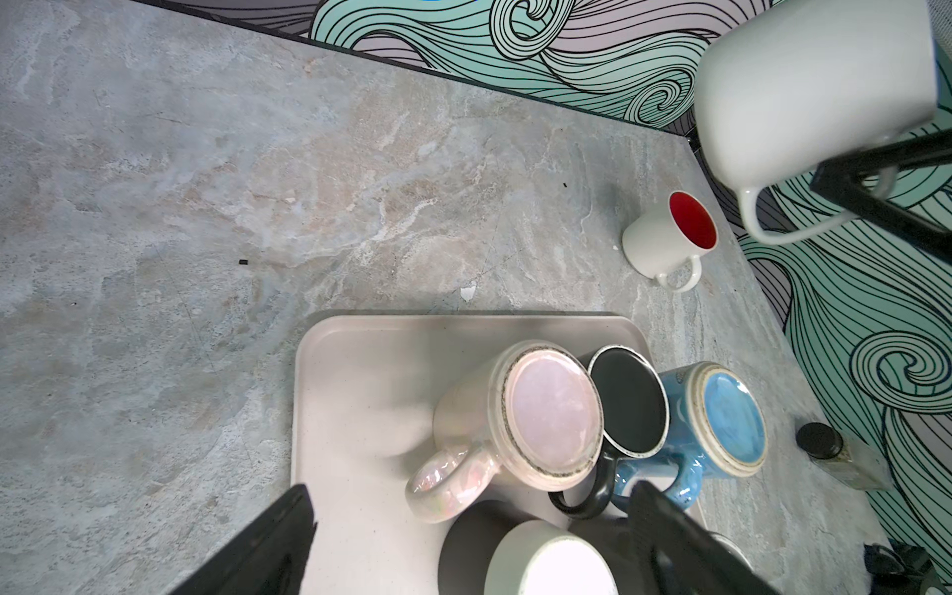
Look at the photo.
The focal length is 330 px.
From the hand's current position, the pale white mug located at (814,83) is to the right.
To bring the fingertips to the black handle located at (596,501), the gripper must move 92 millimetres right, 139 millimetres down and 92 millimetres forward.
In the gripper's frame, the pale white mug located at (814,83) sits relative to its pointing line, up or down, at 105 millimetres up.
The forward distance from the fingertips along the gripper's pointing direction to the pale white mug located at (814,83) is 130 millimetres.
